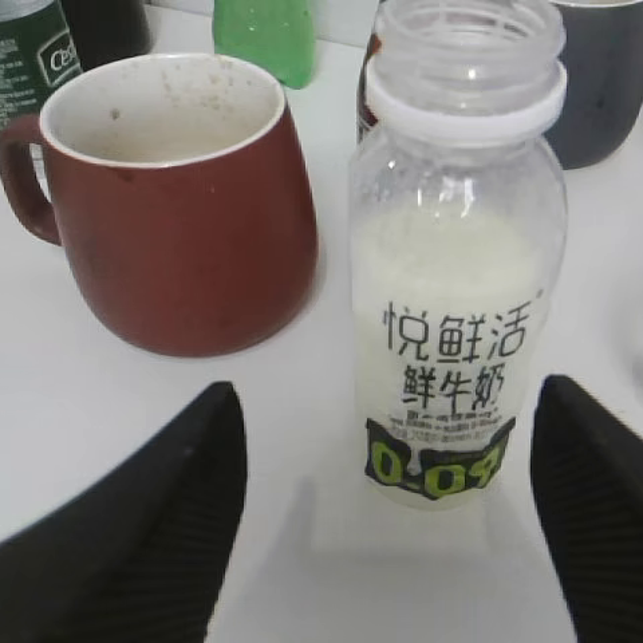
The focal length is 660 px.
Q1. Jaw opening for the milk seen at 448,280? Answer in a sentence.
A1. From the image, the width of the milk seen at 448,280 is estimated at 0.043 metres.

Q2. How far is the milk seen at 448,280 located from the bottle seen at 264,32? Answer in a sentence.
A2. Measured point to point, the milk seen at 448,280 and the bottle seen at 264,32 are 0.290 metres apart.

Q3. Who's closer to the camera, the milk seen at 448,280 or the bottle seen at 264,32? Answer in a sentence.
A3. Between the milk seen at 448,280 and the bottle seen at 264,32, the one more in the foreground is the milk.

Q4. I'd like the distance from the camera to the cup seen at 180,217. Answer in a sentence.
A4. The cup seen at 180,217 is at a depth of 0.197 metres.

